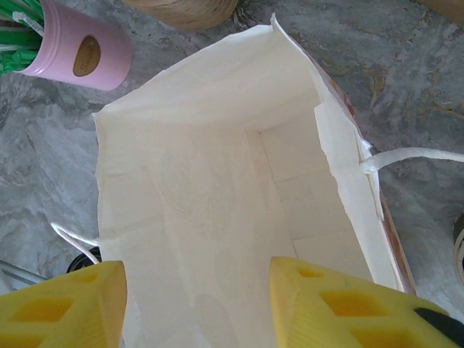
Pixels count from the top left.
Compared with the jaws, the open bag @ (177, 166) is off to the left.
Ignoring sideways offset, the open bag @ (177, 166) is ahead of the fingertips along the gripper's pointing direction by 15.4 centimeters.
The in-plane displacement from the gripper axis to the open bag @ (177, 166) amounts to 1.3 centimeters to the left and 4.8 centimeters down.
